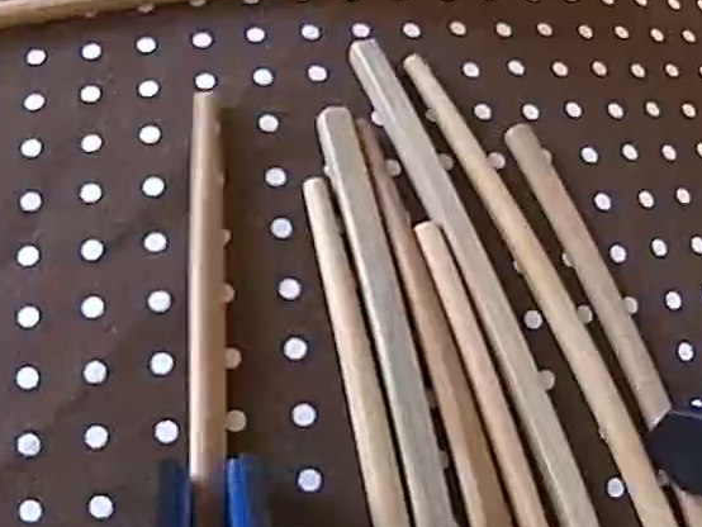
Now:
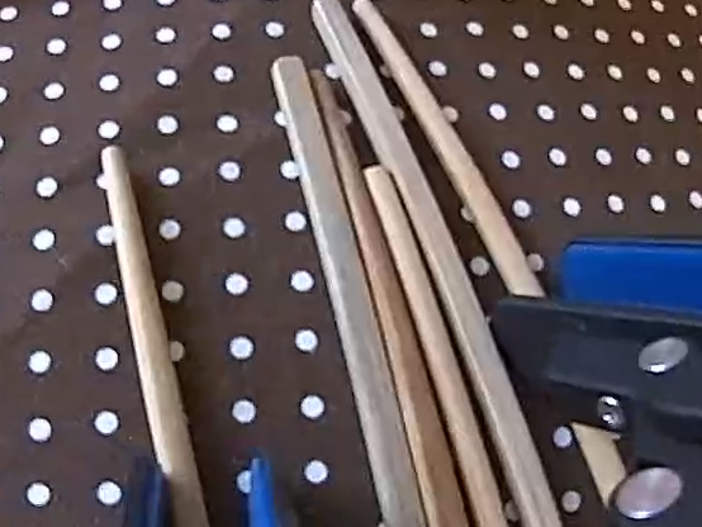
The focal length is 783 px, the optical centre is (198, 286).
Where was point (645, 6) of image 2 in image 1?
[678, 38]
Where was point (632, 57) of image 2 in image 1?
[669, 93]
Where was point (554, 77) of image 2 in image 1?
[595, 118]
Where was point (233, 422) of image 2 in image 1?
[298, 491]
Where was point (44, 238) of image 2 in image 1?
[93, 305]
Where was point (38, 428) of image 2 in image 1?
[99, 505]
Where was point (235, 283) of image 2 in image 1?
[293, 347]
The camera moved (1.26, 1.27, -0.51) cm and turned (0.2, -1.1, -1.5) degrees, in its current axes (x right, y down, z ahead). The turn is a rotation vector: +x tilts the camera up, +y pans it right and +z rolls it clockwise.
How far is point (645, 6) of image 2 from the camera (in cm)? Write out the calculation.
In image 1: (678, 38)
Lens distortion: too large to triangulate
Depth ≈ 17.5 cm
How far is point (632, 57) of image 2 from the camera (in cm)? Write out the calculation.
In image 1: (669, 93)
Lens distortion: too large to triangulate
Depth ≈ 16.8 cm
